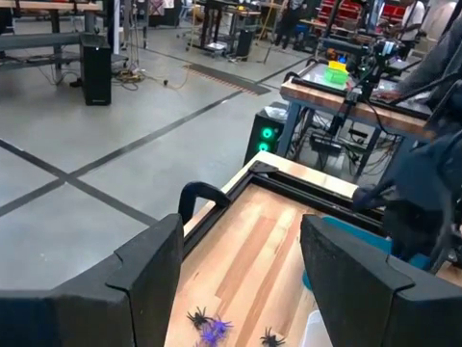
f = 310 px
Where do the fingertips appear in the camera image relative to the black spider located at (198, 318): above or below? above
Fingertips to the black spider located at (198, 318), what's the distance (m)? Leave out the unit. 0.354
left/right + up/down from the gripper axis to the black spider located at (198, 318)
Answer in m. 0.035 to the left, 0.266 down
